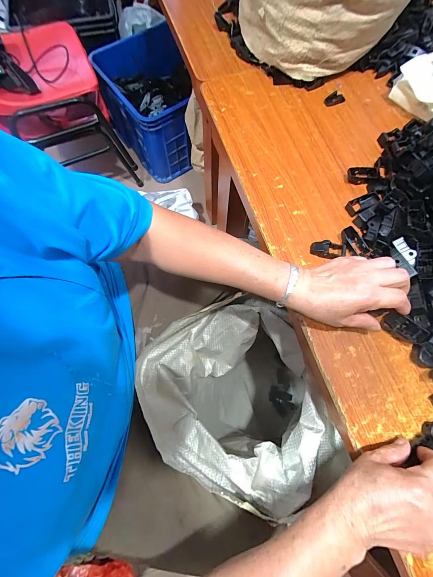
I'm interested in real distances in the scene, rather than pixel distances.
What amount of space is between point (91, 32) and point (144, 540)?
5.415 ft

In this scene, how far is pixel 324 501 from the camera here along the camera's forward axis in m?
0.282

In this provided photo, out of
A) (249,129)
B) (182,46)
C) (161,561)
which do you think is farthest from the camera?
(182,46)

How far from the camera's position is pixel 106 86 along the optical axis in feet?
3.132

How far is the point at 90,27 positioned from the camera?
1114mm

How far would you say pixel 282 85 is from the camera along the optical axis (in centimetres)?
53.8

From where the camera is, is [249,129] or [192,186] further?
[192,186]

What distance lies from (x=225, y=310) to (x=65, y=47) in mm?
946

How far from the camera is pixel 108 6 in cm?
111.6

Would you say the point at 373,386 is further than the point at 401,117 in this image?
No

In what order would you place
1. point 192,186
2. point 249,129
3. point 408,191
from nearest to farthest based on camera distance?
point 408,191 < point 249,129 < point 192,186

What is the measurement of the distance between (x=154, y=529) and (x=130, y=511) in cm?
4.3

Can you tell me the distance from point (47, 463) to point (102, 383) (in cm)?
9.0

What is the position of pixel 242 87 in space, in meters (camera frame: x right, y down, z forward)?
(0.051, -0.395, 0.533)

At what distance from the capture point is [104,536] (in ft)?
1.250

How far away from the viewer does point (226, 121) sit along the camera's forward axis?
50.8 centimetres

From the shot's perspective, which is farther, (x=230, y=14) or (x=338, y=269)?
(x=230, y=14)

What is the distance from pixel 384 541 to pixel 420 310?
0.859 feet

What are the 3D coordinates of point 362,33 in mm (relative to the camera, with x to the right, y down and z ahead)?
(251, -440, 468)

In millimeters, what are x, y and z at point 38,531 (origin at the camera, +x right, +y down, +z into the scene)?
(-150, 205, 229)

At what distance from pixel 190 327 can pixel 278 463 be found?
276 millimetres

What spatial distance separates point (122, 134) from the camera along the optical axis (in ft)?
3.913

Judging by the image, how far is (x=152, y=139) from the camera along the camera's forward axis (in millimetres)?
1008
